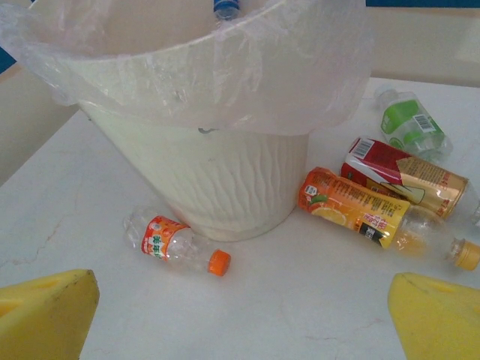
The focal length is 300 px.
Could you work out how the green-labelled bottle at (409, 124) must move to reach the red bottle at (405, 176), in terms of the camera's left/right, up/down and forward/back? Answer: left: 0.037 m, down: 0.074 m, back: 0.053 m
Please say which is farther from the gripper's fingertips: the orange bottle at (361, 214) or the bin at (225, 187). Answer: the orange bottle
